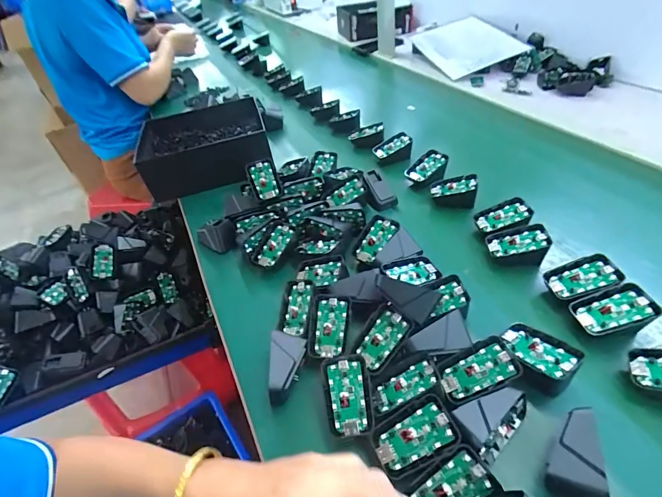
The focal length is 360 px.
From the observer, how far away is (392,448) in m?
0.313

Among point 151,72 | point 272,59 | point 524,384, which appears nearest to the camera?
point 524,384

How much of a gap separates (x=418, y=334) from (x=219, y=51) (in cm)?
134.4

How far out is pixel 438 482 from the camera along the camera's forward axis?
0.924 feet

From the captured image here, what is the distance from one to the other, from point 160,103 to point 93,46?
20.0 cm

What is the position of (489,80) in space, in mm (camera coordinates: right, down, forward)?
(377, -399, 868)

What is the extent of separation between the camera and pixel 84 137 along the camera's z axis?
3.374 feet

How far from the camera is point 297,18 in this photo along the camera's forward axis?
1.486m

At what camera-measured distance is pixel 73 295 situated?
684 millimetres

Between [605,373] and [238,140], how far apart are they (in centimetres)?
61.4

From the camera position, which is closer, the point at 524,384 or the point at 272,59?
the point at 524,384

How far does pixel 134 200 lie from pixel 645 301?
118.3 centimetres

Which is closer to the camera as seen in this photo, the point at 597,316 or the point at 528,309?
the point at 597,316

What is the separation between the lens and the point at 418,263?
44.8 cm

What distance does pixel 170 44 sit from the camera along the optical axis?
3.458 feet

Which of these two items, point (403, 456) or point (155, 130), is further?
point (155, 130)

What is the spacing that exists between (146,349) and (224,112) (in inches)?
19.32

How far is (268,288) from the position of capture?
51.2cm

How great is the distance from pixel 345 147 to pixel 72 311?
606 mm

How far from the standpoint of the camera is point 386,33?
1.041 metres

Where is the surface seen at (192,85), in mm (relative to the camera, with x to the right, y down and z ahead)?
(-412, -483, 1083)

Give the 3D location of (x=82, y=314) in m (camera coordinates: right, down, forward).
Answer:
(-0.459, 0.122, 0.673)

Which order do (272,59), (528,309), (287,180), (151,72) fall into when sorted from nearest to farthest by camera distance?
1. (528,309)
2. (287,180)
3. (151,72)
4. (272,59)
